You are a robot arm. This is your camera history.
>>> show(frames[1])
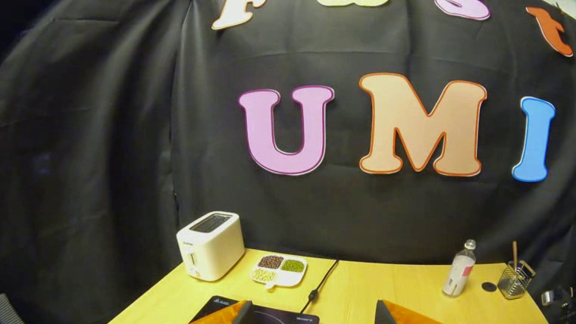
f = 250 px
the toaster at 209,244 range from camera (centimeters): 58
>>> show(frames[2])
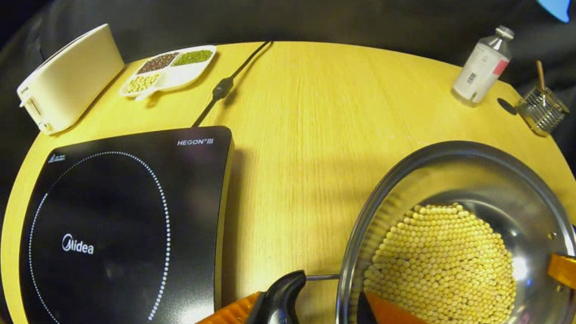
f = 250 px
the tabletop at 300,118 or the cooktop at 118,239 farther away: tabletop
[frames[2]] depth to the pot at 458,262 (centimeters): 17
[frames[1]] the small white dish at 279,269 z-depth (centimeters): 65
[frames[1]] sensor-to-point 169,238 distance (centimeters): 80
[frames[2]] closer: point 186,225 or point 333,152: point 186,225
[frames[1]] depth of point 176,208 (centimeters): 84
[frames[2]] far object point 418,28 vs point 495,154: point 418,28
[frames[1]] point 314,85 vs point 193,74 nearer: point 314,85
